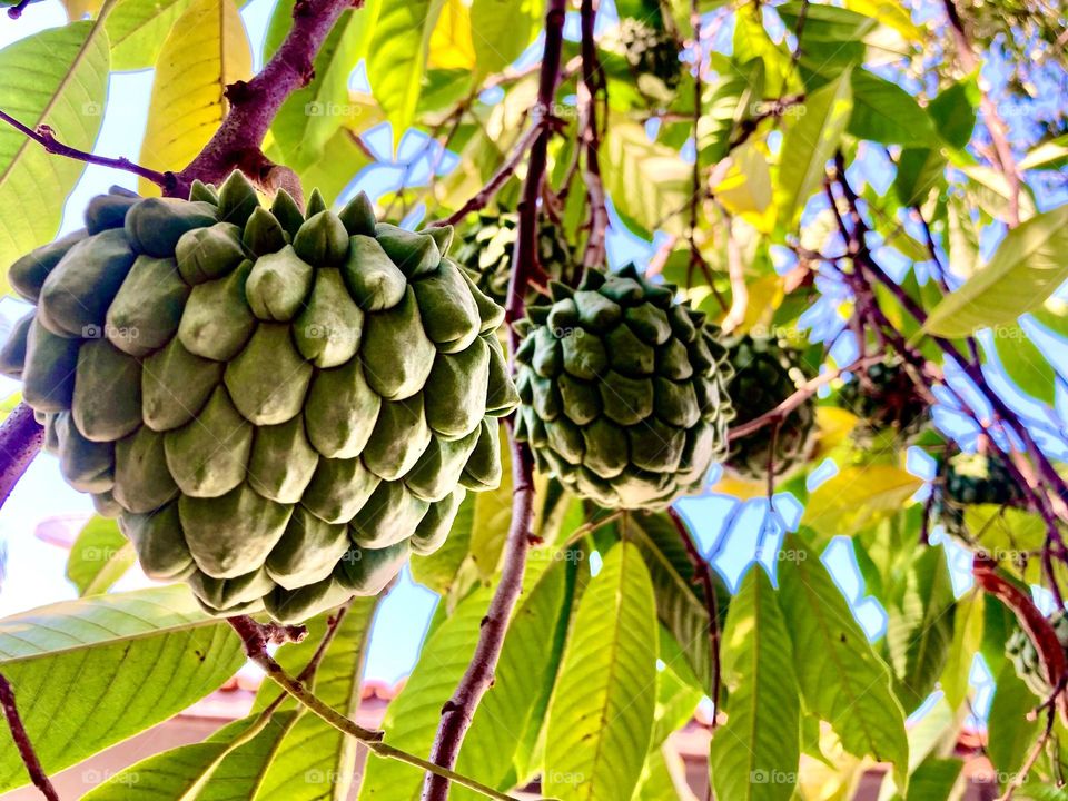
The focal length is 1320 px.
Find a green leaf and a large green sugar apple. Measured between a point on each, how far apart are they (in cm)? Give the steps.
Green leaf: pixel (839, 663), depth ≈ 53.5 cm
Large green sugar apple: pixel (622, 389), depth ≈ 48.5 cm
Offset across the image ≈ 14.3 cm
Depth offset = 53.5 - 48.5 = 5.0 cm
Distance = √(offset across the image² + depth offset²) = √(14.3² + 5.0²) = 15.1 cm
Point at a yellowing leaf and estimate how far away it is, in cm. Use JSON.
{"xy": [859, 498], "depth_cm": 66.0}
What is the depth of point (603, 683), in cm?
50.6
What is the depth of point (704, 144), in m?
0.693
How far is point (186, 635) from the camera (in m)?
0.438
